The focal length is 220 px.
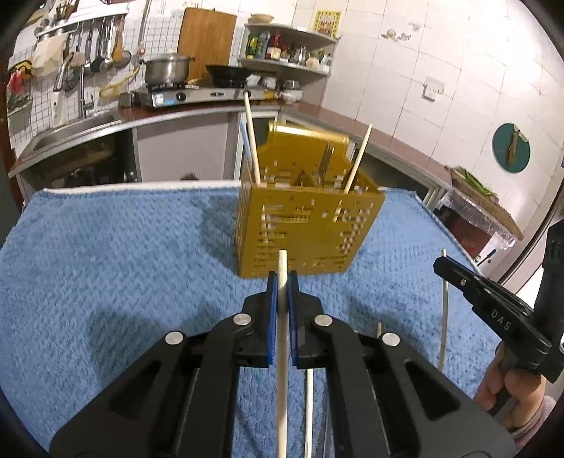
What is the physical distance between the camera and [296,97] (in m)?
1.575

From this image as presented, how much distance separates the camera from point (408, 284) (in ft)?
0.983

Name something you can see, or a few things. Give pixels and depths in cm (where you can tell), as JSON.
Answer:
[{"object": "blue towel", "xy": [106, 254], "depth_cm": 22.0}, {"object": "pot", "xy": [166, 69], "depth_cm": 73.8}, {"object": "yellow perforated utensil holder", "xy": [307, 229], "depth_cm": 22.3}, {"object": "sink", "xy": [74, 127]}, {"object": "pale chopstick", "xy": [282, 338], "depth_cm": 10.5}]

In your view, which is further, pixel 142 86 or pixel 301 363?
pixel 142 86

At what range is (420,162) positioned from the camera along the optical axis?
0.954m

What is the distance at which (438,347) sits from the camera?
0.213 m

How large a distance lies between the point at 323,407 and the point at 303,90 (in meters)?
2.016

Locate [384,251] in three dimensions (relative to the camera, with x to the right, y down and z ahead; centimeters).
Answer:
(18.1, 4.7, 35.0)

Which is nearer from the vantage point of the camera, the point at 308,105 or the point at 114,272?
the point at 114,272

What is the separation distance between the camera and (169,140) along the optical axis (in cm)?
88.3

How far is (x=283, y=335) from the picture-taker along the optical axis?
105 millimetres

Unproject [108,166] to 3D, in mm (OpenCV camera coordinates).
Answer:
(-1038, -349, 969)

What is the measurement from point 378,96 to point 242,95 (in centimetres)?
98.5

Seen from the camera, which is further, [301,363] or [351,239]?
[351,239]

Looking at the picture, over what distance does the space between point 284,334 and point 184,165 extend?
1144 mm

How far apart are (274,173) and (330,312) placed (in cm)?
18.0

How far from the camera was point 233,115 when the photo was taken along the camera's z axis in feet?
3.525

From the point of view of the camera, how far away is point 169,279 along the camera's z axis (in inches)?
8.87
